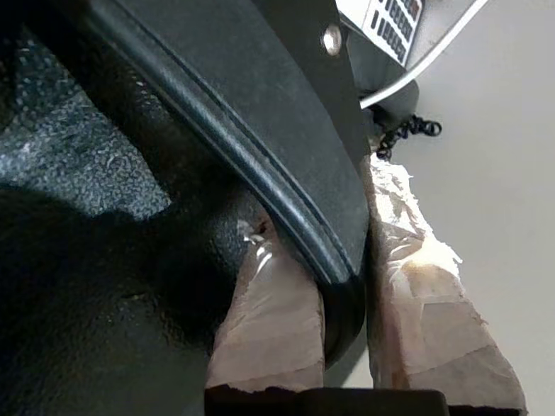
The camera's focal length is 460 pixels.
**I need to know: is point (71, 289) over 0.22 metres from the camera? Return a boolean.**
False

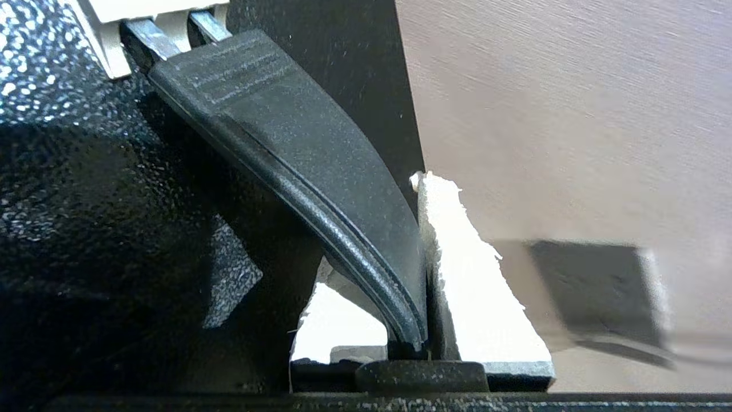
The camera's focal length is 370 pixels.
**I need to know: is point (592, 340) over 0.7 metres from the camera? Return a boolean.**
False

